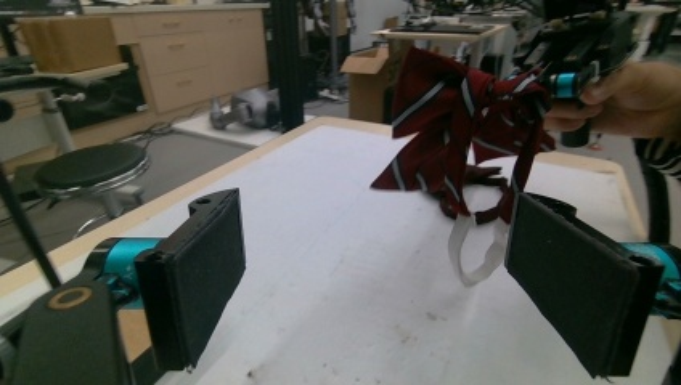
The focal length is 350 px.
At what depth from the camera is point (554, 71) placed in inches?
9.40

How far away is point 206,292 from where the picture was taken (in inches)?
2.86

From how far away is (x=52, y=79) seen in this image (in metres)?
0.212

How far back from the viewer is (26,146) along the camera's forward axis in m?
1.540

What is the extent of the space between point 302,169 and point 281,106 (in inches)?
42.01

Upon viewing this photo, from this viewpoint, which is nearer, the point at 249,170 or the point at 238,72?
the point at 249,170

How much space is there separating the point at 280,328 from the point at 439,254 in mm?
173

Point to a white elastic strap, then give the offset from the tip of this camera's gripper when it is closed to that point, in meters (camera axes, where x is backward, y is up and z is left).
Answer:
[476, 254], offset (-0.240, -0.056, -0.128)

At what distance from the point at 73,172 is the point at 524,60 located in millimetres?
1246

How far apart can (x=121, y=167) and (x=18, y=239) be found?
0.811 metres

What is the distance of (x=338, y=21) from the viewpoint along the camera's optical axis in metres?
3.507

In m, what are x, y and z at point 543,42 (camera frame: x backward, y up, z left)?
(-0.279, 0.121, -0.164)

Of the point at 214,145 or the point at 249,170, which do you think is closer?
the point at 249,170

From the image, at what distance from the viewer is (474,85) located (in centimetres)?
19.2

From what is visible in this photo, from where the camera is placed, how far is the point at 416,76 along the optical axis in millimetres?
193

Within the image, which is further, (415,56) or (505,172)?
(505,172)

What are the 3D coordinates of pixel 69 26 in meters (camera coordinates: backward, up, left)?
(-1.254, 0.602, 0.982)

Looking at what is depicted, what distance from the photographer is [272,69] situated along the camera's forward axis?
3593mm
